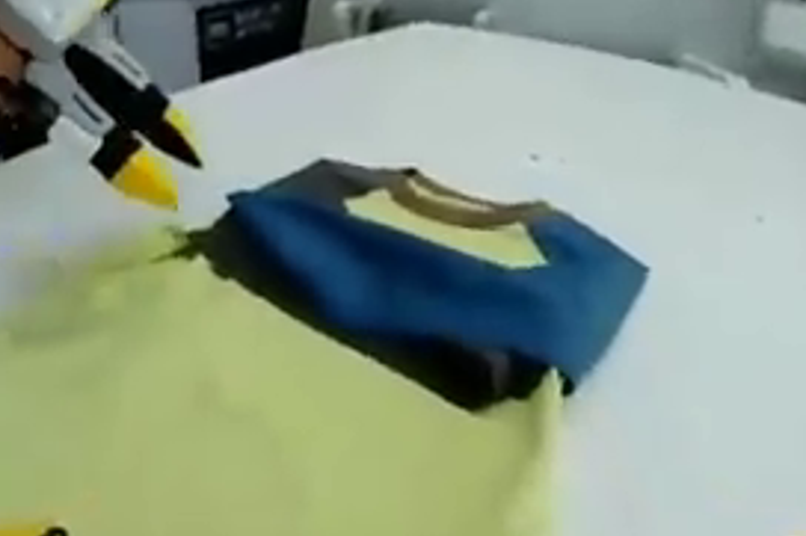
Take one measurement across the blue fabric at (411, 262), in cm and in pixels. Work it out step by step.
Real size ~ 26.2 cm
Edge pixels: (238, 222), (625, 313)
Size in the image = sqrt((625 - 238)**2 + (313 - 222)**2) = 398 px
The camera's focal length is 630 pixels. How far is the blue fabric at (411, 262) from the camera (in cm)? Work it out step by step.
Distance from the camera = focal length * real size / size in the image = 630 * 26.2 / 398 = 41.5 cm
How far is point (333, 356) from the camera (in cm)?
34.0
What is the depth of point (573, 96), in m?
0.81
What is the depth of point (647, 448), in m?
0.28
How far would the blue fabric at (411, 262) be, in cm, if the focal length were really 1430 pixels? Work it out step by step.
Distance from the camera = focal length * real size / size in the image = 1430 * 26.2 / 398 = 94.1 cm
